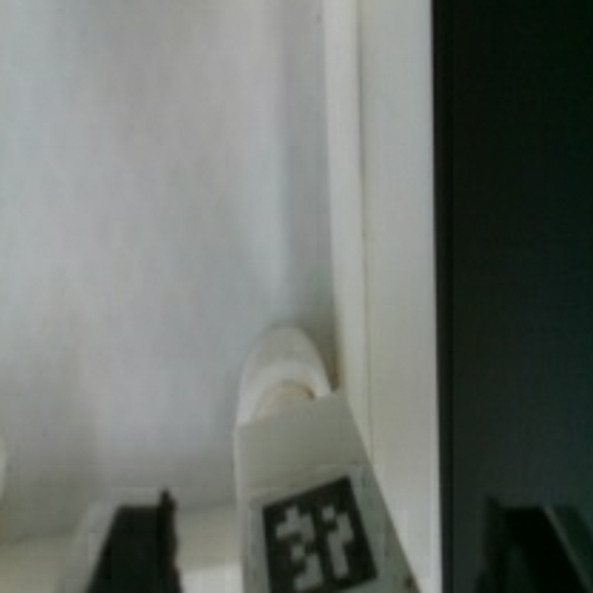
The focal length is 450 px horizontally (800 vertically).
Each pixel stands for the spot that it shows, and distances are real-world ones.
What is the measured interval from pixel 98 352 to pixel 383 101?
108mm

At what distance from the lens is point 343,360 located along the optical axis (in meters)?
0.141

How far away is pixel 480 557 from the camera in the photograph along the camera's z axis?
0.590 ft

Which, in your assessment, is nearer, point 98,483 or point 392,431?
point 392,431

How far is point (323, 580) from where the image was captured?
8.8cm

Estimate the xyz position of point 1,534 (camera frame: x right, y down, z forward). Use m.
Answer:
(-0.106, 0.048, 0.162)

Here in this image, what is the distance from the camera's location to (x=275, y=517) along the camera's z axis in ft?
0.325

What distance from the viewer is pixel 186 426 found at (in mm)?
163

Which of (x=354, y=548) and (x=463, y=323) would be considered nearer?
(x=354, y=548)

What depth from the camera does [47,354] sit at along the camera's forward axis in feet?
0.517

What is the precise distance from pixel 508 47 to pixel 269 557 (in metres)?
0.132

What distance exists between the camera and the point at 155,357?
16.0cm

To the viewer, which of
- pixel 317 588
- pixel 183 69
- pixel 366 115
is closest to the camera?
pixel 317 588

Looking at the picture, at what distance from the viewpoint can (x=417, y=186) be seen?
5.28 inches

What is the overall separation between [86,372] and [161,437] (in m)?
0.029

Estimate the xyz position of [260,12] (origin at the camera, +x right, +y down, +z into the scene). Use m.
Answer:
(-0.012, -0.053, 0.151)

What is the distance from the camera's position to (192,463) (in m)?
0.164

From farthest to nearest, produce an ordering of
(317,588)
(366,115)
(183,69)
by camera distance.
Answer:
(183,69), (366,115), (317,588)

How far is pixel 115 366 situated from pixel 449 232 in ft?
0.404

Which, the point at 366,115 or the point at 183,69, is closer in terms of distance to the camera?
the point at 366,115

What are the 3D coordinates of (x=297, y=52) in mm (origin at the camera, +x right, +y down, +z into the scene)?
(0, -47, 153)

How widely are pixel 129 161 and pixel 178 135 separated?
1.7 centimetres

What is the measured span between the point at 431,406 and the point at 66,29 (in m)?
0.136
